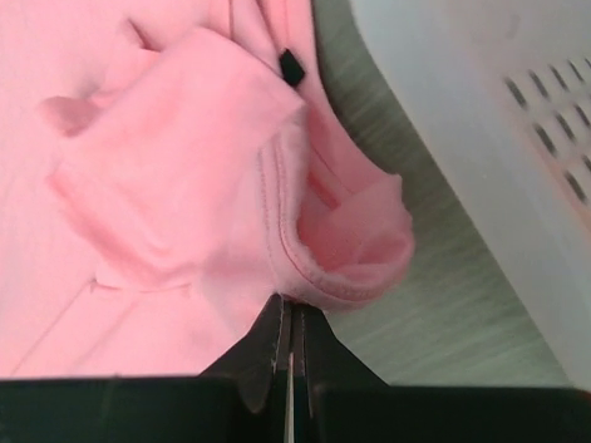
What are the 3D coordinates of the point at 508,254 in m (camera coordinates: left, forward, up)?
(-0.036, 0.083, -0.006)

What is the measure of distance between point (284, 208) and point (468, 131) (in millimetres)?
73

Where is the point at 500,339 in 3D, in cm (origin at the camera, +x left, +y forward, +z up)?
(-8.1, 19.0, -4.7)

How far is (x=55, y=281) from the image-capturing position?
34.4 cm

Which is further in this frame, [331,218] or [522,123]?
[331,218]

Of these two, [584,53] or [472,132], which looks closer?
[472,132]

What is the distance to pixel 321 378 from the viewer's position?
0.271 feet

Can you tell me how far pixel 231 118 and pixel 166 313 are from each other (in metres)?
0.12

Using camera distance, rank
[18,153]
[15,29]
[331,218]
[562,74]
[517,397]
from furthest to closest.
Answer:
[18,153]
[15,29]
[331,218]
[562,74]
[517,397]

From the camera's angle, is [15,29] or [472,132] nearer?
[472,132]

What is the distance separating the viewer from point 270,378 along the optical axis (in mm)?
82

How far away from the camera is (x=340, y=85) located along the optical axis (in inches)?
8.10

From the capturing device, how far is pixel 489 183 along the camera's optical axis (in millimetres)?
82

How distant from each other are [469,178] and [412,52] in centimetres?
2.3

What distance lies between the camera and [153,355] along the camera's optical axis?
29.4 cm

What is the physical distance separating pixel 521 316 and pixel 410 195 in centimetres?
6.3

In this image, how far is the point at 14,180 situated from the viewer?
0.35m

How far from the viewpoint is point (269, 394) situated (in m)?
0.07

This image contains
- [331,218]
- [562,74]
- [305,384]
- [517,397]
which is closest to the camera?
[517,397]

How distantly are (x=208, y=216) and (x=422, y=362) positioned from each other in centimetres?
11.8

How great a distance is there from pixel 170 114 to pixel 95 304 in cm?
15.1

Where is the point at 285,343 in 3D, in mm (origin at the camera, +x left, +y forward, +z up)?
(2, 102, -26)

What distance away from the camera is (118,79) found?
0.26m
